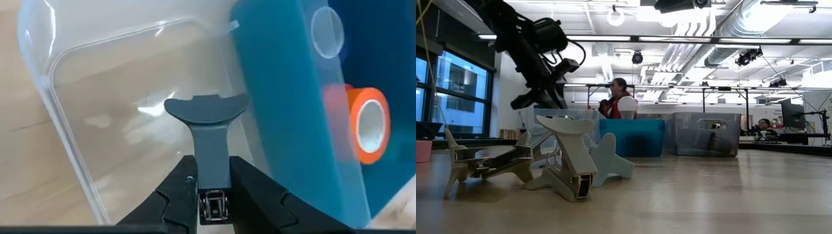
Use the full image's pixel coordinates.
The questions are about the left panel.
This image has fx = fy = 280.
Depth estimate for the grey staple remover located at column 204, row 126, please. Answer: approximately 10.8 cm
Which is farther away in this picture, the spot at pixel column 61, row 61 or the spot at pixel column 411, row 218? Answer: the spot at pixel column 411, row 218
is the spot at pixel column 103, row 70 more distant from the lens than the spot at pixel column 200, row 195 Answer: yes
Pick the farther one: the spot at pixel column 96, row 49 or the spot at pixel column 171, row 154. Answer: the spot at pixel column 171, row 154
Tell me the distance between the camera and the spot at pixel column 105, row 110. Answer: approximately 17.0 cm
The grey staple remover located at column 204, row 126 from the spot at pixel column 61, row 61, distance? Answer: approximately 10.4 cm
